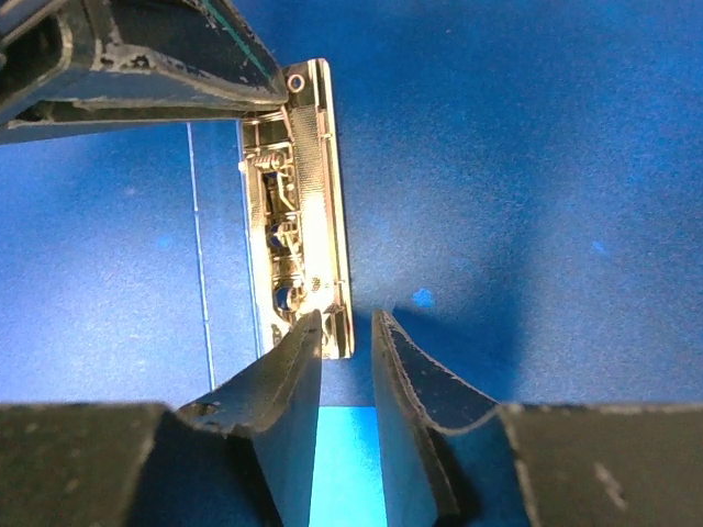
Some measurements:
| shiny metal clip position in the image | (x=303, y=197) |
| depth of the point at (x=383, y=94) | 155 mm |
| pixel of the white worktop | not in the image |
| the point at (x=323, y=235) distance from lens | 158 mm |
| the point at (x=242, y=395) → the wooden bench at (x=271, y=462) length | not in the image |
